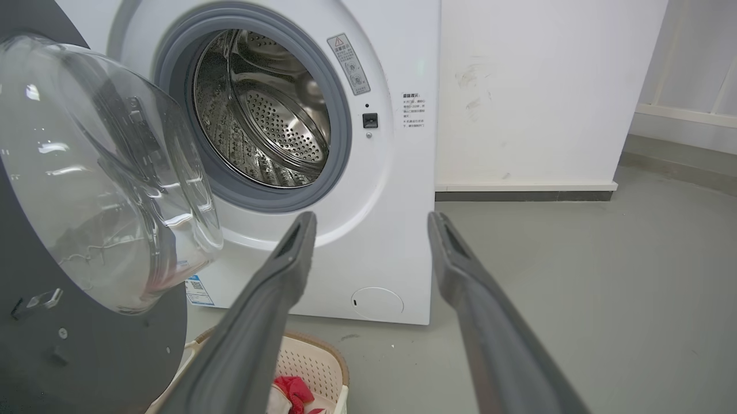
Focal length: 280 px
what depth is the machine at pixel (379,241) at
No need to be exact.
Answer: 21 inches.
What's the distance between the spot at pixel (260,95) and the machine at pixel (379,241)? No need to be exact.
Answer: 23 inches.
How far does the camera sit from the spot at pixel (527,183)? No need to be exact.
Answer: 41 inches.
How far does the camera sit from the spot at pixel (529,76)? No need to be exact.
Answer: 34 inches.
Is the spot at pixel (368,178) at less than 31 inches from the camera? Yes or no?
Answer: Yes.
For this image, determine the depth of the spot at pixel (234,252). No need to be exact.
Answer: 24 inches.
